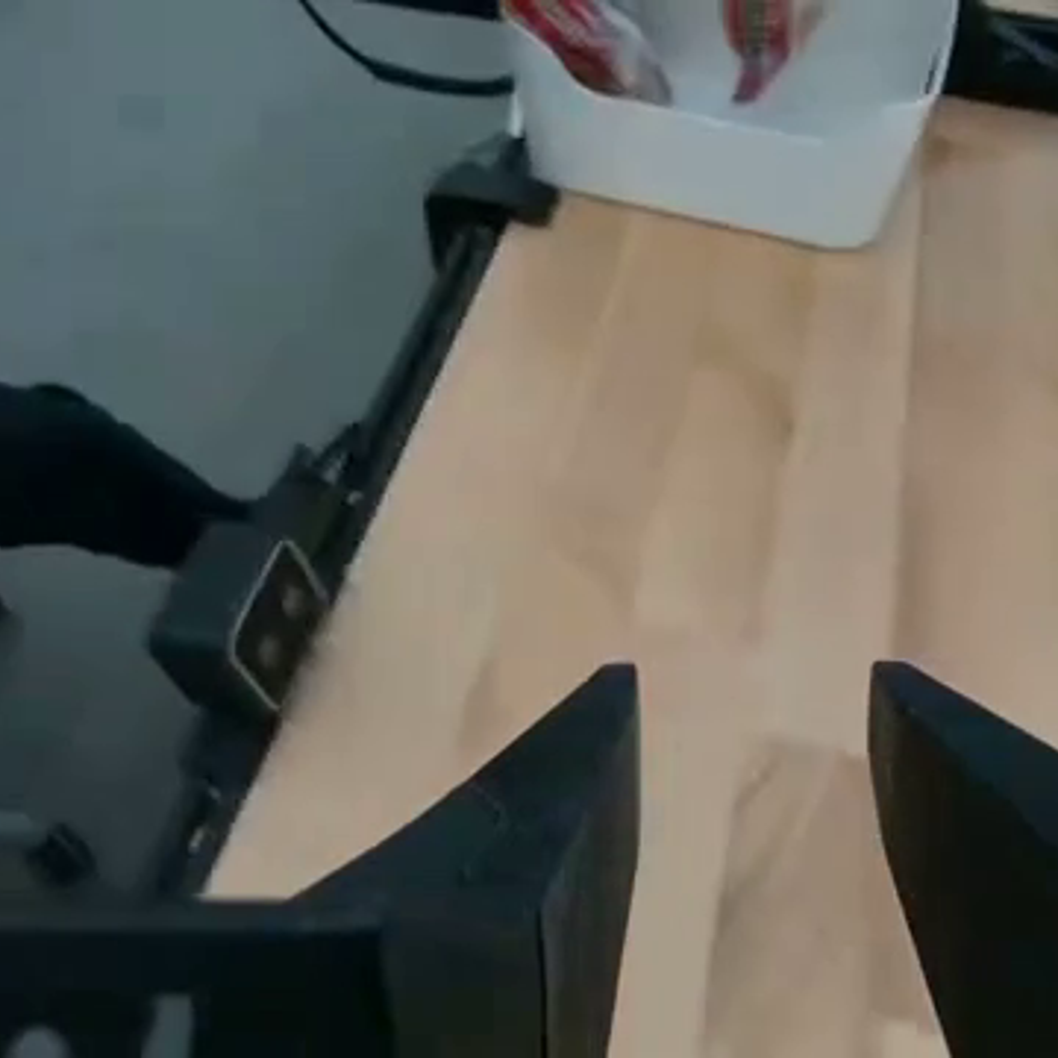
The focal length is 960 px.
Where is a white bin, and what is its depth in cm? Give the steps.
Position in the image: (783, 166)
Edge pixels: (524, 124), (924, 124)
Apparent span = 924 - 524 = 400 px
True span ≈ 18.9 cm
Depth = focal length * true span / apparent span = 960 * 18.9 / 400 = 45.4 cm
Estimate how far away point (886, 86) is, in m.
0.509
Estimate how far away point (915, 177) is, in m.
0.499
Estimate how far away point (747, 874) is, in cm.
28.9
